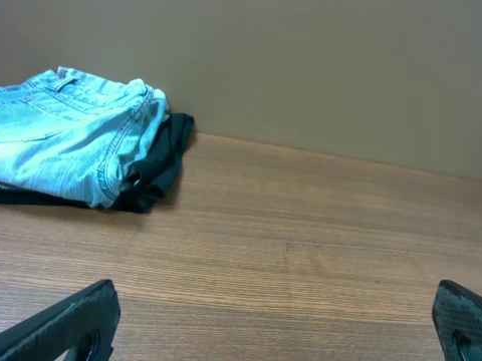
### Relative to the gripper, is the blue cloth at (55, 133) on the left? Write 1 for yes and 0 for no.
1

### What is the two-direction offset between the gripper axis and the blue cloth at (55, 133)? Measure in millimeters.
left: 249 mm; down: 39 mm

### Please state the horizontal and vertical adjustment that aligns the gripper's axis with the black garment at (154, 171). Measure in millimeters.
left: 152 mm; down: 92 mm

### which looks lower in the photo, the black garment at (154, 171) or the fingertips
the fingertips

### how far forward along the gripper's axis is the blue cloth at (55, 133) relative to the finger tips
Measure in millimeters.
275 mm

